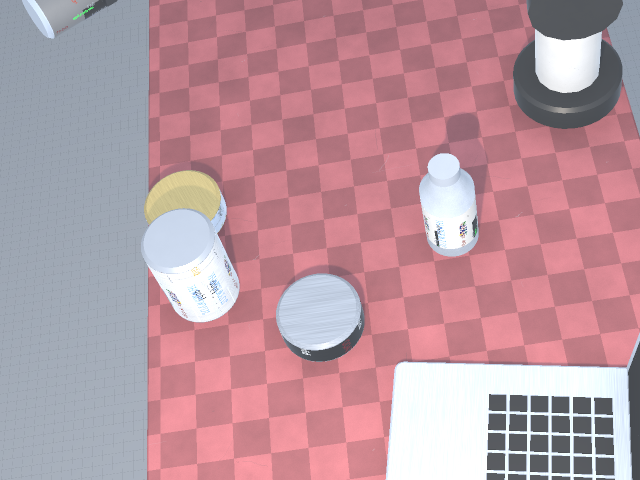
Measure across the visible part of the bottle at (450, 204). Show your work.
Physical span ≈ 5.1 cm
Opposite edges: (422, 208), (475, 201)
Span in the image = √((475 − 422)² + (208 − 201)²) = 53 px
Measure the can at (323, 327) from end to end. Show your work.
Physical span ≈ 8.8 cm
Opposite edges: (306, 276), (334, 358)
Span in the image = √((334 − 306)² + (358 − 276)²) = 87 px
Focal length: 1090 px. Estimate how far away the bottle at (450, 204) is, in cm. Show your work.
Depth = focal length × physical span ÷ span in the image = 1090 × 5.1 ÷ 53 = 104.9 cm
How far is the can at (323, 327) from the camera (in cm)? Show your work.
Depth = focal length × physical span ÷ span in the image = 1090 × 8.8 ÷ 87 = 110.3 cm
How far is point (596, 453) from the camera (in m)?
0.969
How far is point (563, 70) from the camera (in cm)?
112.3
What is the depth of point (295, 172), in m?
1.204
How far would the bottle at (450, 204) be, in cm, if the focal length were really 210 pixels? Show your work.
Depth = focal length × physical span ÷ span in the image = 210 × 5.1 ÷ 53 = 20.2 cm
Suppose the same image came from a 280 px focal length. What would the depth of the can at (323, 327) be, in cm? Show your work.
Depth = focal length × physical span ÷ span in the image = 280 × 8.8 ÷ 87 = 28.3 cm
